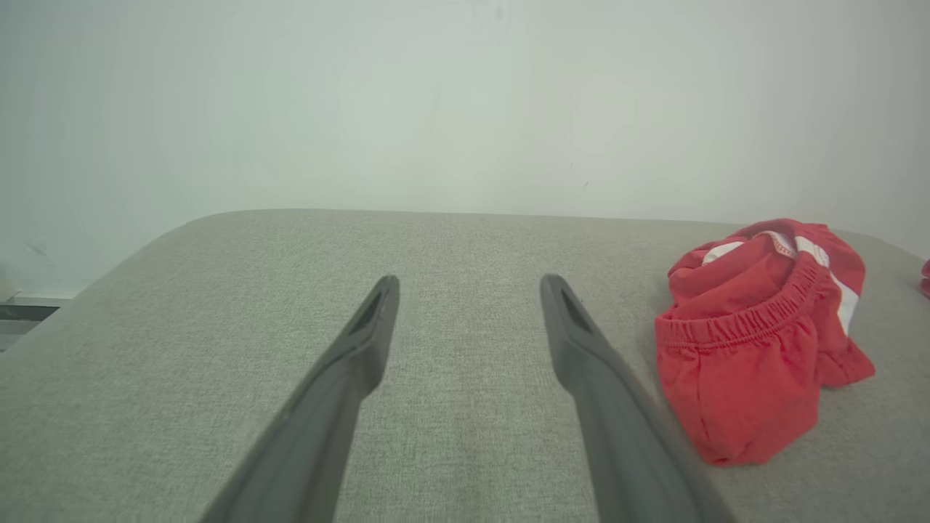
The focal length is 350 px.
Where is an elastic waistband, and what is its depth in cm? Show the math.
Position in the image: (712, 333)
Opposite edges: (660, 346), (817, 281)
Span in the image = sqrt((817 - 660)^2 + (346 - 281)^2) = 170 px
Real span ≈ 9.9 cm
Depth = focal length * real span / span in the image = 350 * 9.9 / 170 = 20.4 cm
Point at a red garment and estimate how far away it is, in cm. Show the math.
Position in the image: (757, 346)
Opposite edges: (658, 352), (847, 333)
Span in the image = sqrt((847 - 658)^2 + (352 - 333)^2) = 190 px
Real span ≈ 10.9 cm
Depth = focal length * real span / span in the image = 350 * 10.9 / 190 = 20.1 cm
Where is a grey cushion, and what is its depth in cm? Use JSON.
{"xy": [150, 378], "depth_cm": 21.4}
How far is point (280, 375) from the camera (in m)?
0.218
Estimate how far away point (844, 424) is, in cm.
20.8
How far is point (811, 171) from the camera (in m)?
0.628
